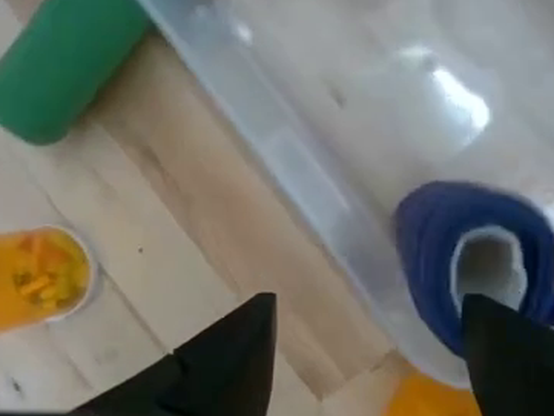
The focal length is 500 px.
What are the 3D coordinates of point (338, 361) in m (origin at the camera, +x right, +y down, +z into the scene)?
(0.028, 0.069, 0.220)

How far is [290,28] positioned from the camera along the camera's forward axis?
0.222m

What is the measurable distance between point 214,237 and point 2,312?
0.286 feet

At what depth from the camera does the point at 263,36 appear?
0.737ft

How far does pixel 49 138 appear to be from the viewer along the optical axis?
0.230 m

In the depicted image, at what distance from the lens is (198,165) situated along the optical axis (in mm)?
233

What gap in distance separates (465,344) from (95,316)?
0.196 m

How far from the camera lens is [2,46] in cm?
25.7

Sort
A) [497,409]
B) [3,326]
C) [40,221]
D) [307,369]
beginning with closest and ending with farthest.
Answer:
[497,409] → [3,326] → [307,369] → [40,221]

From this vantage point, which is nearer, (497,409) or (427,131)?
(497,409)

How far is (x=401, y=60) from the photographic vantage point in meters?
0.210

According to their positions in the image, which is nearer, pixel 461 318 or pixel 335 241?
pixel 461 318

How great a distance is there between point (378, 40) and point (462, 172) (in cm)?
6.7

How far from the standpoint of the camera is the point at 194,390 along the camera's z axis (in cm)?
6.3

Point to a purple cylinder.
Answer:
(476, 263)

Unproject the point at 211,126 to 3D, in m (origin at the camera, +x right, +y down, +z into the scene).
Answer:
(-0.029, -0.037, 0.231)

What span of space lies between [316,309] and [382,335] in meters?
0.032

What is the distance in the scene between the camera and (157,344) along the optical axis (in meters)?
0.240
